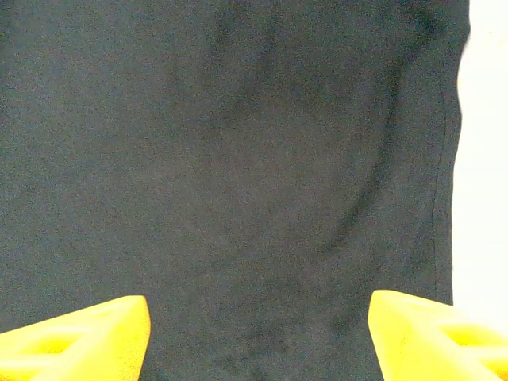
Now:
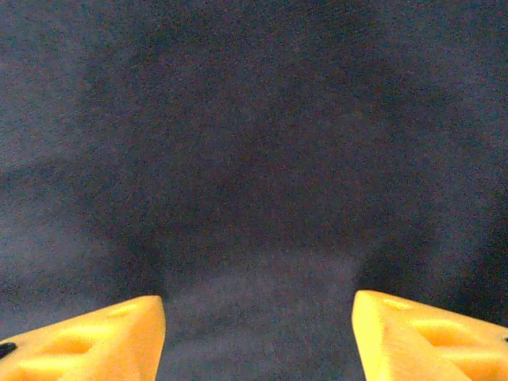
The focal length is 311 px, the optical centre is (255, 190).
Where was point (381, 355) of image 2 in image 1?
on the gripper
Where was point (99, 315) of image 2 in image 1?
on the gripper
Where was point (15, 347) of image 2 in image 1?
on the gripper
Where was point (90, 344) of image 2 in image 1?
on the gripper
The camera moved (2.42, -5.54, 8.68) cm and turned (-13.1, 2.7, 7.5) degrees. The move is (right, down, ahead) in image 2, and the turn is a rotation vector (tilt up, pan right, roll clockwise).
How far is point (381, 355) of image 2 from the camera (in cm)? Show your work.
In image 1: it moves with the camera, so can't triangulate
Estimated depth ≈ 7.5 cm
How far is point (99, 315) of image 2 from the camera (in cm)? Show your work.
In image 1: it moves with the camera, so can't triangulate
Estimated depth ≈ 7.8 cm
